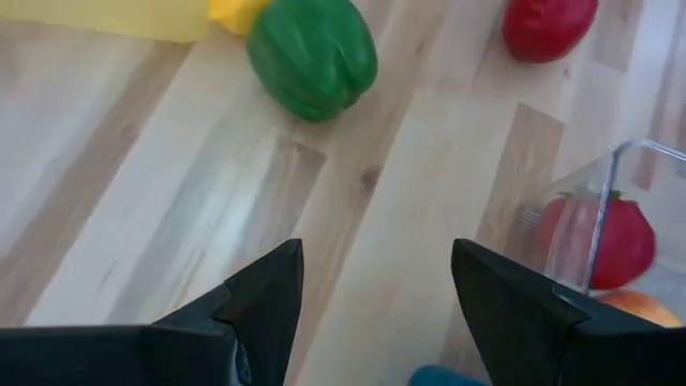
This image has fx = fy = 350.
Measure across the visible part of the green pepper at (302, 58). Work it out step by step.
Actual span ≈ 7.9 cm
Endpoints: (263, 84), (363, 20)
Span in pixels = √((363 − 263)² + (84 − 20)²) = 119 px
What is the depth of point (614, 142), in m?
0.303
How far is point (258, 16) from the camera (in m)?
0.218
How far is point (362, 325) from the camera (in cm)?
24.8
